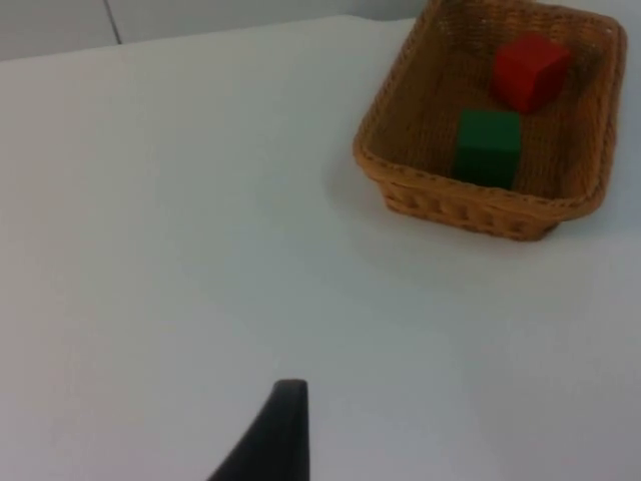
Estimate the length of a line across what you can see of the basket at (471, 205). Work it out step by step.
Physical size ≈ 19.6 cm
Edge pixels: (380, 89), (616, 140)
Apparent size = sqrt((616 - 380)^2 + (140 - 89)^2) = 241 px
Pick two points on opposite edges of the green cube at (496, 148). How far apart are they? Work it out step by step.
Physical size ≈ 4.9 cm
Edge pixels: (456, 143), (519, 152)
Apparent size = sqrt((519 - 456)^2 + (152 - 143)^2) = 64 px
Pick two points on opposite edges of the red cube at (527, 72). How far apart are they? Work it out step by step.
Physical size ≈ 7.3 cm
Edge pixels: (495, 56), (560, 88)
Apparent size = sqrt((560 - 495)^2 + (88 - 56)^2) = 72 px
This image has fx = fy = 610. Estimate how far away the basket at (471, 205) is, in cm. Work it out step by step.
Distance from the camera = focal length * physical size / apparent size = 610 * 19.6 / 241 = 49.6 cm
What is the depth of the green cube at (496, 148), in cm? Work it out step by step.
Distance from the camera = focal length * physical size / apparent size = 610 * 4.9 / 64 = 46.7 cm
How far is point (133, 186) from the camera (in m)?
0.562
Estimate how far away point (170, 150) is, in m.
0.594
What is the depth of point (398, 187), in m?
0.487
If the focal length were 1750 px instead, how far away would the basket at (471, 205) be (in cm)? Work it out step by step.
Distance from the camera = focal length * physical size / apparent size = 1750 * 19.6 / 241 = 142.3 cm
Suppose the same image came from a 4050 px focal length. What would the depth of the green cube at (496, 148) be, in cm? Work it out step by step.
Distance from the camera = focal length * physical size / apparent size = 4050 * 4.9 / 64 = 310.1 cm
